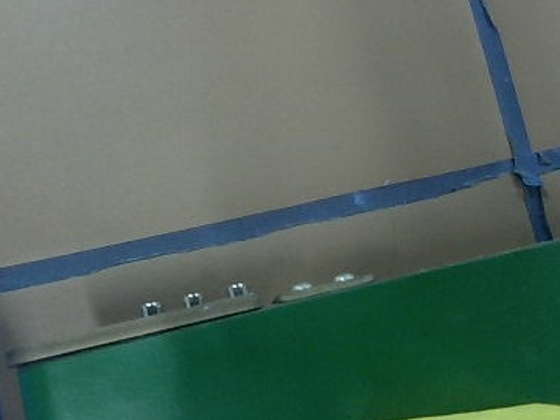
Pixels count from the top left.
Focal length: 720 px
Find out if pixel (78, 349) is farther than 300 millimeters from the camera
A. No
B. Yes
A.
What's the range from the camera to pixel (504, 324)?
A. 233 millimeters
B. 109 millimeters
A.
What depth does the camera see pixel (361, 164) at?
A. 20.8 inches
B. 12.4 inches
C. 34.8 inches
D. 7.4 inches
B.
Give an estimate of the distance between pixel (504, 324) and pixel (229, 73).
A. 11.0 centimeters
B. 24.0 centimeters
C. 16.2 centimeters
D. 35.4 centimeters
C.
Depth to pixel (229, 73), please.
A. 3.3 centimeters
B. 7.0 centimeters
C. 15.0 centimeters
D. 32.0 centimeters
D.
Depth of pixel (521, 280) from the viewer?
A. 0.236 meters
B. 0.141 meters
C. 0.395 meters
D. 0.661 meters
A.
